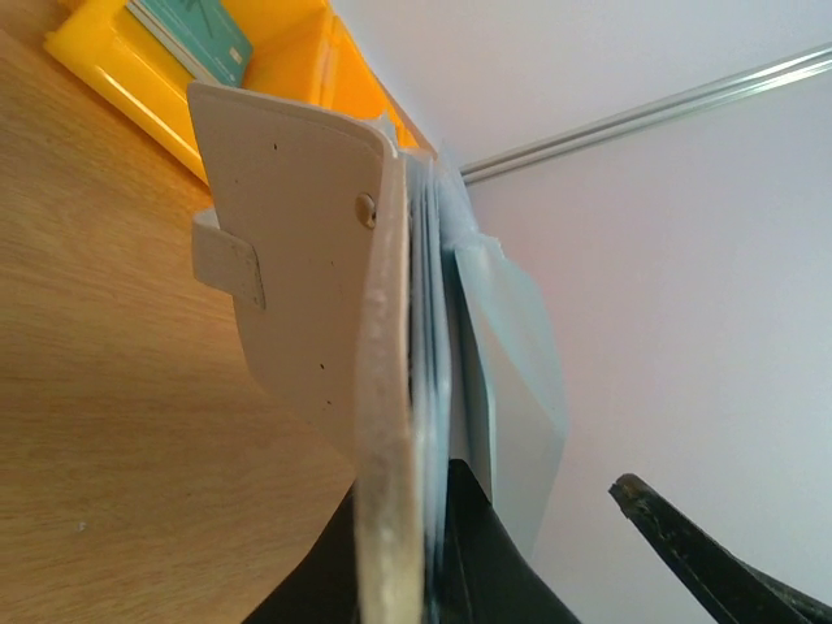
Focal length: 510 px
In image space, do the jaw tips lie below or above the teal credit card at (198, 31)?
below
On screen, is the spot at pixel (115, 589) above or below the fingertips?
below
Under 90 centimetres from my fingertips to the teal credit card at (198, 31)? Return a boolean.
true
